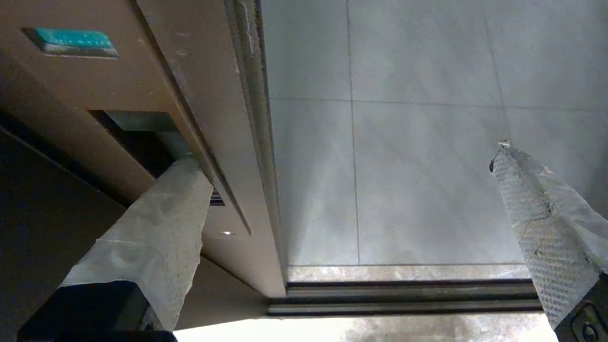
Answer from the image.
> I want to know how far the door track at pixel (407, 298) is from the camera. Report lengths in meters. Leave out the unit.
1.152
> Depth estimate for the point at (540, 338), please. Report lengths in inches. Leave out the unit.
43.4
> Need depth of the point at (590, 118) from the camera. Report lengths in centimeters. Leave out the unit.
136.8
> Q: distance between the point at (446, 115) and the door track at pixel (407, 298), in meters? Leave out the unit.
0.680
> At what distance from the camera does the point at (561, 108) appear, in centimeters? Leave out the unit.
138.1
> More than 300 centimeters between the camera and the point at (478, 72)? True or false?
False.
